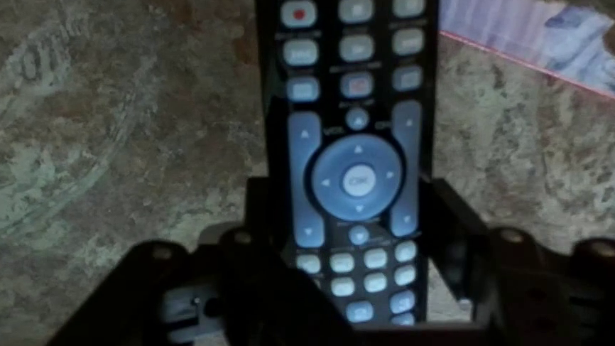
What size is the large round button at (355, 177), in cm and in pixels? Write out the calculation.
Real size ≈ 2.6 cm
Edge pixels: (324, 209), (389, 144)
Size in the image = √((389 − 324)² + (209 − 144)²) = 92 px
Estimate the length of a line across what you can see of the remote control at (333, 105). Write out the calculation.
Real size ≈ 4.7 cm
Edge pixels: (264, 105), (433, 105)
Size in the image = 433 − 264 = 169 px
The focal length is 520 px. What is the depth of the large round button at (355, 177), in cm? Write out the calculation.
Distance = focal length × real size / size in the image = 520 × 2.6 / 92 = 14.7 cm
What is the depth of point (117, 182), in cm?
21.2
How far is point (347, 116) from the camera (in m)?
0.141
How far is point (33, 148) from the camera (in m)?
0.207
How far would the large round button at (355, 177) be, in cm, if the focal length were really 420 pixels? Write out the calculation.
Distance = focal length × real size / size in the image = 420 × 2.6 / 92 = 11.9 cm
